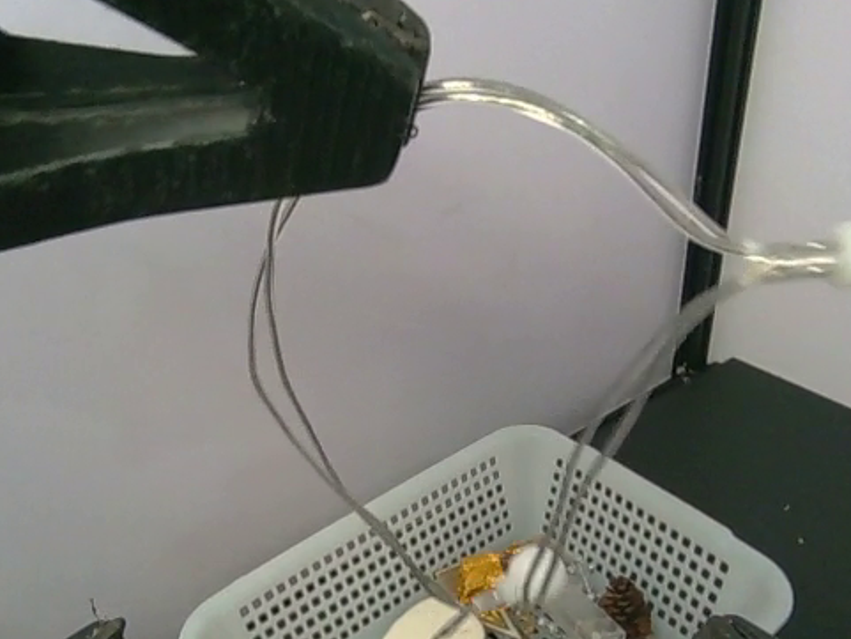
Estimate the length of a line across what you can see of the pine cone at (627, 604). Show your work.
Actual size ≈ 4.6 cm
Endpoints: (609, 585), (651, 630)
Apparent size = √((651 - 609)² + (630 - 585)²) = 62 px
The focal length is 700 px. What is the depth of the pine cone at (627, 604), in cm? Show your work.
Distance = focal length · actual size / apparent size = 700 · 4.6 / 62 = 51.9 cm
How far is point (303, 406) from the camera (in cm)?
59.9
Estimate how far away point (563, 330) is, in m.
0.740
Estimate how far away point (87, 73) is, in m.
0.085
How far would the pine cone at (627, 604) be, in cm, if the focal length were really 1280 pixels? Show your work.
Distance = focal length · actual size / apparent size = 1280 · 4.6 / 62 = 95.0 cm
